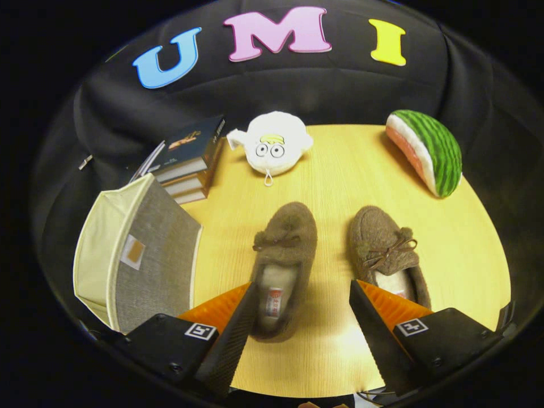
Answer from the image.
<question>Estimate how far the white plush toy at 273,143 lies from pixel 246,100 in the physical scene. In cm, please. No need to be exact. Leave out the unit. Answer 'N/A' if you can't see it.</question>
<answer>39</answer>
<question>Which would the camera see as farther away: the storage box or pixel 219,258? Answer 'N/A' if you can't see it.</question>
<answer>pixel 219,258</answer>
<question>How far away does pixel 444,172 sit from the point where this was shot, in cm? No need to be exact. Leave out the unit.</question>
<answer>23</answer>
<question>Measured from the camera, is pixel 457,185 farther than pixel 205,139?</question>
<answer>No</answer>
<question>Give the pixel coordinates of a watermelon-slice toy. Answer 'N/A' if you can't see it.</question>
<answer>428,150</answer>
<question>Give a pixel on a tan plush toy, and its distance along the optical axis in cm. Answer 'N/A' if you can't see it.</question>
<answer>N/A</answer>
